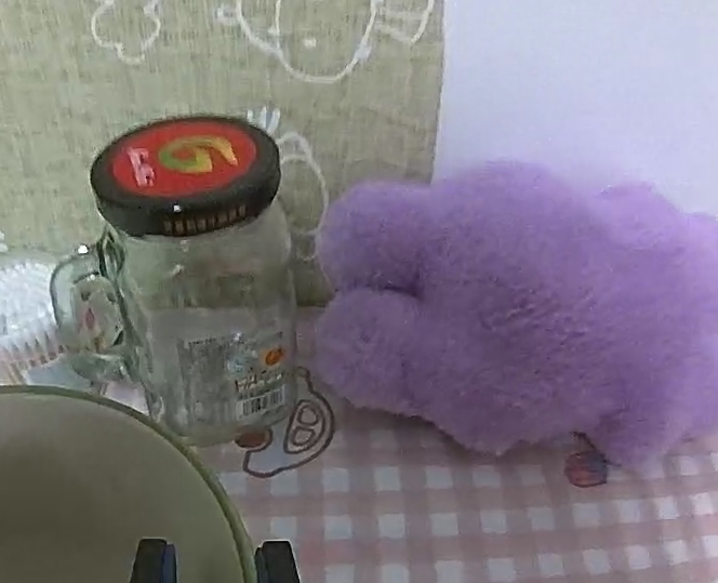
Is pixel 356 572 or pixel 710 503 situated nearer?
pixel 356 572

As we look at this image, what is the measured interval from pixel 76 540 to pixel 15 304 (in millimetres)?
180

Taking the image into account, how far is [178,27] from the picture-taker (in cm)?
28.1

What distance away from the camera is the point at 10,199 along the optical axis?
33.5 centimetres

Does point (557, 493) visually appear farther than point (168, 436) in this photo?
Yes

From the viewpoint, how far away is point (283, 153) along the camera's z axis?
0.33 meters

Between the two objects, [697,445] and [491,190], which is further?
[697,445]

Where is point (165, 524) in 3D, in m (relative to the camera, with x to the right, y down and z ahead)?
(-0.036, 0.044, 0.116)

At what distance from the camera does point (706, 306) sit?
0.29 metres

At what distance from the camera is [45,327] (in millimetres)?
267

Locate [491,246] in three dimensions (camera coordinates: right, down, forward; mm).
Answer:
(59, -21, 291)

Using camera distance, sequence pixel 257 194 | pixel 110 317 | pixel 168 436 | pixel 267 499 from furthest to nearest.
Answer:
1. pixel 267 499
2. pixel 110 317
3. pixel 257 194
4. pixel 168 436

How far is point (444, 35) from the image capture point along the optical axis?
29.0 centimetres

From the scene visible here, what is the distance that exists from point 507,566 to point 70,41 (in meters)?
0.31

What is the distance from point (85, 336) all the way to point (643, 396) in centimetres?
25.3

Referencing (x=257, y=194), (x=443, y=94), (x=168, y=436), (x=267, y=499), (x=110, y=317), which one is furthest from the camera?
(x=443, y=94)

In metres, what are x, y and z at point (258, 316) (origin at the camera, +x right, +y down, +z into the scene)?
(-0.040, 0.010, 0.263)

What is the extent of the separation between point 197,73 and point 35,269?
12.1 cm

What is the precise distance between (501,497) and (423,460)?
0.136 ft

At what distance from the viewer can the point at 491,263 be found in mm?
290

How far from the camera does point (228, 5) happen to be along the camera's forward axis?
27.7 cm

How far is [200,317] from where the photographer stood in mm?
251

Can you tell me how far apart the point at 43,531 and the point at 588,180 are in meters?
0.31
